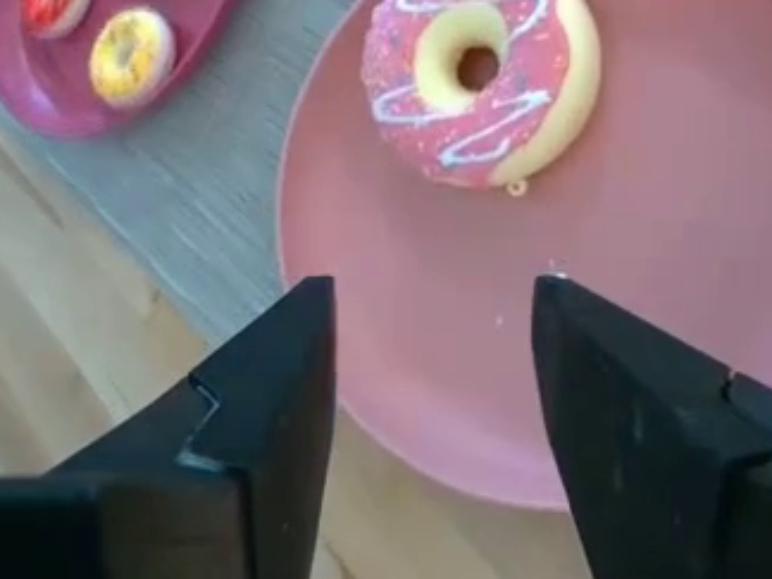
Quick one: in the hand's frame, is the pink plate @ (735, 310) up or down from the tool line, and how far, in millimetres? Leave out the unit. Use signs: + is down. 56
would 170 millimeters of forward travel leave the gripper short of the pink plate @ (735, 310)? No.
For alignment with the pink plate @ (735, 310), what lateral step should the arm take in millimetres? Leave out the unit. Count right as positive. 93
